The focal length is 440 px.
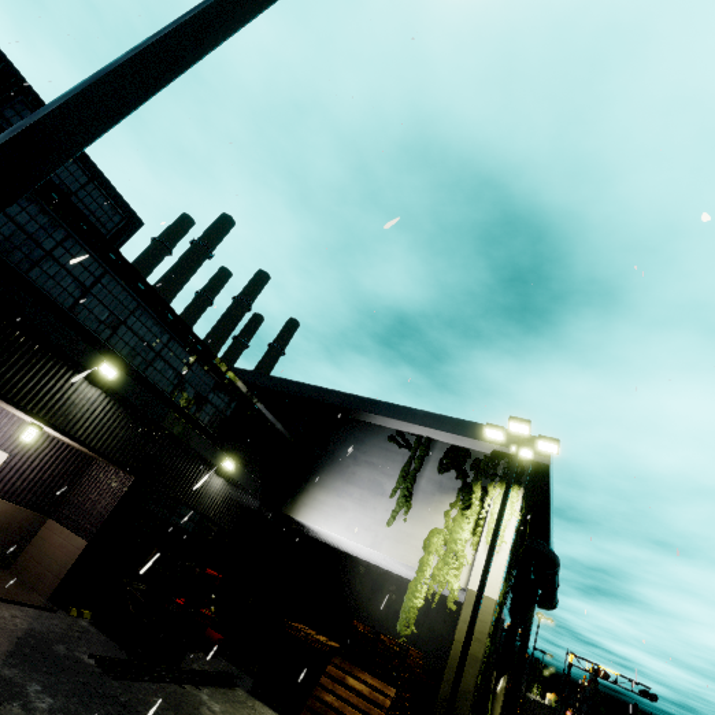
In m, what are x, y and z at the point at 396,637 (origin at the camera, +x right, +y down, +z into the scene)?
(1.67, 11.56, 18.29)

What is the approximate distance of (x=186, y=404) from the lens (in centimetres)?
1449

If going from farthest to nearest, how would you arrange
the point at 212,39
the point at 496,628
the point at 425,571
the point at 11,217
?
the point at 425,571 > the point at 496,628 > the point at 11,217 > the point at 212,39

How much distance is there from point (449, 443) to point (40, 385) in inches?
551

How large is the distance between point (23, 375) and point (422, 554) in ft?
43.8

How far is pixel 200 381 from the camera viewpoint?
1481cm

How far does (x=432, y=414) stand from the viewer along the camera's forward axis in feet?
59.9

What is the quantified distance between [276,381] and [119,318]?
10.8 m

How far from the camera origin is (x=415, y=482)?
1770 centimetres

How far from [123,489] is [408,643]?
1281cm

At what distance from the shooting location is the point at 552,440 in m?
14.2

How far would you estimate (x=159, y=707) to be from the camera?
8899mm

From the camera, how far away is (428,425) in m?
18.0

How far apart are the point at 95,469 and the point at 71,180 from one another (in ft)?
28.7

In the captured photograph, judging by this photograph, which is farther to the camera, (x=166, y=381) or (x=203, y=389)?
(x=203, y=389)

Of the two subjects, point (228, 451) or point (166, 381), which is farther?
point (228, 451)

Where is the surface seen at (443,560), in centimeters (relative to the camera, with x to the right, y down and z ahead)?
(310, 725, 1565)

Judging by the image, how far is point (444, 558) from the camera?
15.6 m

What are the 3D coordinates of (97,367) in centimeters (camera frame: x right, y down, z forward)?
(-666, 28, 1161)

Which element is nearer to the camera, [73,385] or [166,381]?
[73,385]

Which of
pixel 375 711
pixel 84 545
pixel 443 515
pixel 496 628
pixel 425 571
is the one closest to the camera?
pixel 375 711

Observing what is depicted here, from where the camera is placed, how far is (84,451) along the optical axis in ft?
41.4

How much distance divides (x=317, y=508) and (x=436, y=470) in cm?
523
